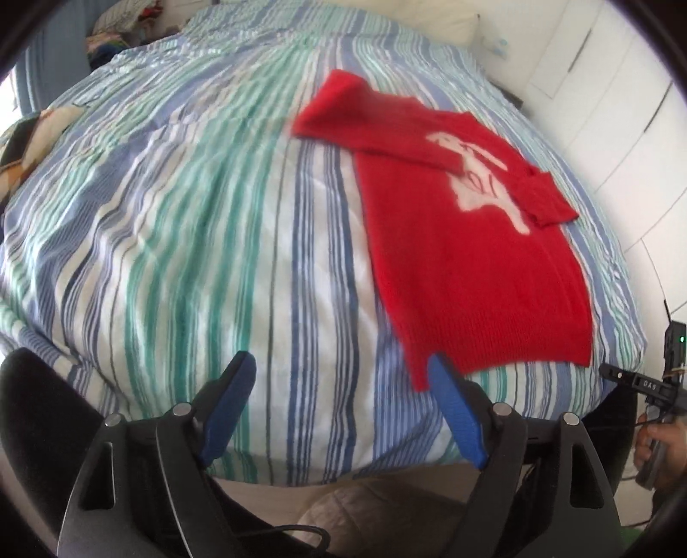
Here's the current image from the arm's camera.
> What is the distance between the camera and the spot at pixel 499,361?
17.9 cm
> Distance from camera: which is greater, the spot at pixel 265,384 or the spot at pixel 373,127?
the spot at pixel 373,127
> Which is nearest the camera out of the spot at pixel 189,162 and the spot at pixel 474,167?
the spot at pixel 189,162
